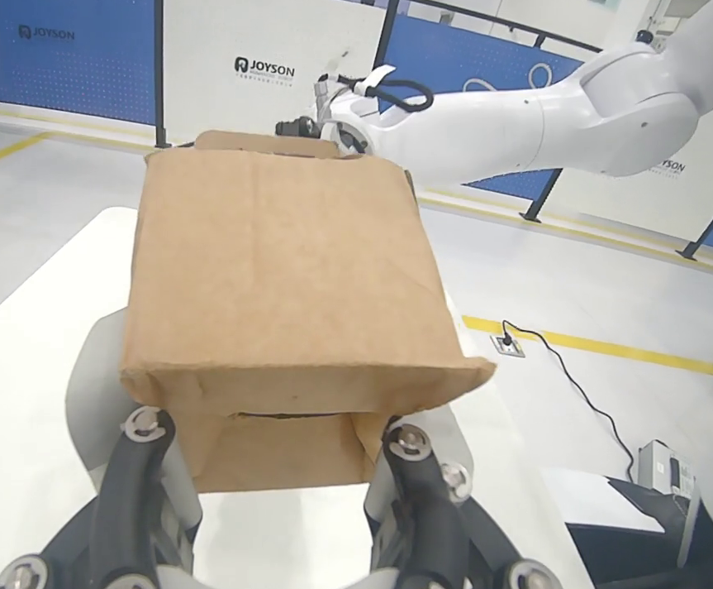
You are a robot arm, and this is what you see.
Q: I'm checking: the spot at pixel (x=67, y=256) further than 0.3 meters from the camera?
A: Yes.
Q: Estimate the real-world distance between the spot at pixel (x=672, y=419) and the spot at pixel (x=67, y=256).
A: Approx. 2.15 meters.
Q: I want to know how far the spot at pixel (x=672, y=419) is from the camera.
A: Approx. 1.73 meters.
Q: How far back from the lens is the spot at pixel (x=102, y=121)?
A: Approx. 2.72 meters.
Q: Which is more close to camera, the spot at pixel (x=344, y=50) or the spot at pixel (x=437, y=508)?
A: The spot at pixel (x=437, y=508).
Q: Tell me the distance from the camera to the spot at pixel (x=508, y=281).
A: Approx. 2.41 meters.
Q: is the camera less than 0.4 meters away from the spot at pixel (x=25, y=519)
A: Yes.
